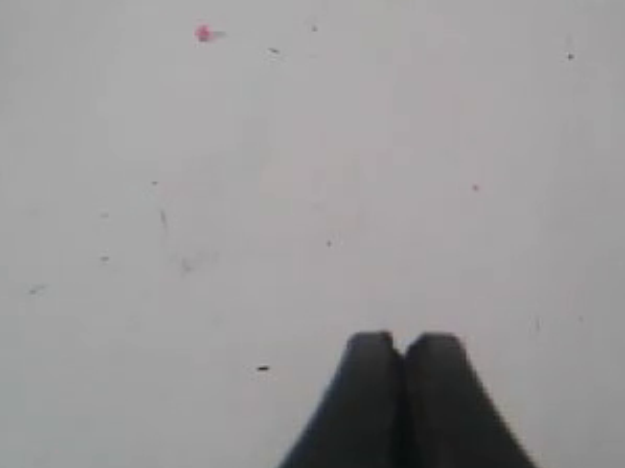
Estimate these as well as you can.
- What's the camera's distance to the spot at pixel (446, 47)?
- 305 millimetres.
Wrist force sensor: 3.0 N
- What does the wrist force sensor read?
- 3.0 N
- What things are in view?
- A pale surface with small dark and pinkish marks, and two dark gripper fingers.
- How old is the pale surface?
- Can't tell from a photo.
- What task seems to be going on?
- No clear task; the gripper is just over a bare surface.
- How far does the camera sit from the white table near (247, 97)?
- 291 millimetres.
